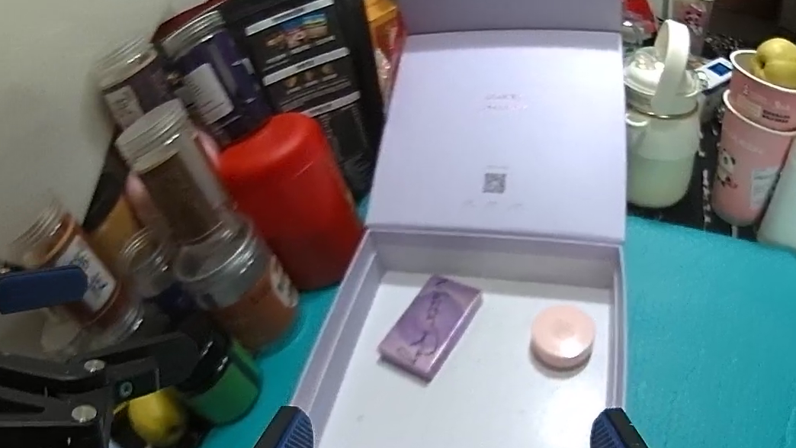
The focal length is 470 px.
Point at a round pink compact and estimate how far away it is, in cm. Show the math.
Location: (563, 342)
Endpoints: (563, 304), (563, 372)
Size in the image = 372 - 304 = 68 px
Real size ≈ 5.5 cm
Depth = focal length × real size / size in the image = 470 × 5.5 / 68 = 38.0 cm
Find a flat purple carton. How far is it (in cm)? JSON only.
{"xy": [431, 327], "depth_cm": 38.6}
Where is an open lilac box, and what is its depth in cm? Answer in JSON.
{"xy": [485, 437], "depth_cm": 33.5}
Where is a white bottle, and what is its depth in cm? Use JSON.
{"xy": [660, 132], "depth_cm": 39.1}
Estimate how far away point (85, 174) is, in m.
0.306
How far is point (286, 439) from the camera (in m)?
0.097
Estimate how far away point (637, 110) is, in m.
0.394
